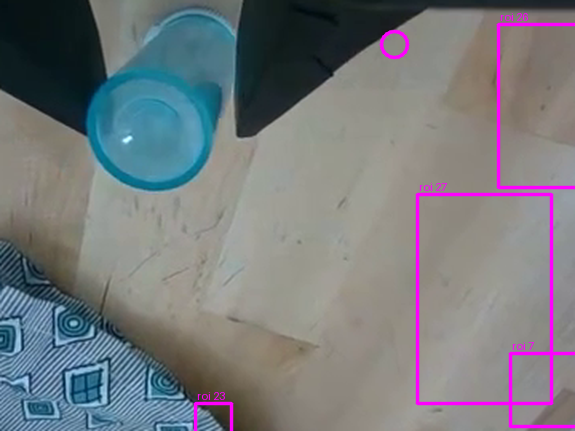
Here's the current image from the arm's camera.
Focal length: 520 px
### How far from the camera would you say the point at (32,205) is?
Approximately 16.0 cm.

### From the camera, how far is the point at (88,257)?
Approximately 17.0 cm.

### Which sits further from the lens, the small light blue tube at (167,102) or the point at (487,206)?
The point at (487,206).

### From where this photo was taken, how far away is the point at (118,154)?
Approximately 8.6 cm.

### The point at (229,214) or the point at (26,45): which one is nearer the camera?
The point at (26,45).

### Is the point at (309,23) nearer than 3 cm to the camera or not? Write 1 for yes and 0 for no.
0

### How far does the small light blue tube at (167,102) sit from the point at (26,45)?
Approximately 2.4 cm.

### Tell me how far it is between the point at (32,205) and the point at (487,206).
Approximately 14.2 cm.

